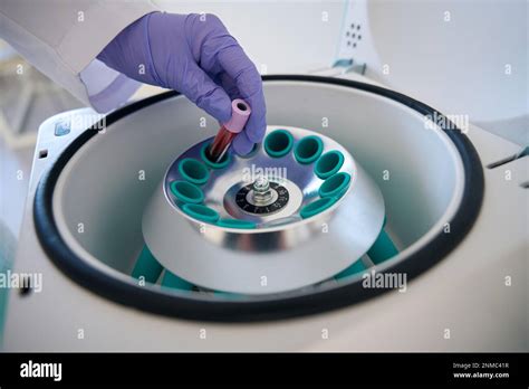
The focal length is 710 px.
From where the picture was taken, the purple latex glove is about 555 mm away.
From the viewpoint of this photo, the teal plastic ring at 237,224 is 515 mm away.
The depth at the surface at 63,309 is 427 mm.
The distance between the camera and the teal tube holder at 146,266 comes out to 566 mm.
The depth at the centrifuge bowl is 610 mm.
In camera coordinates, the test tube has a depth of 549 mm.
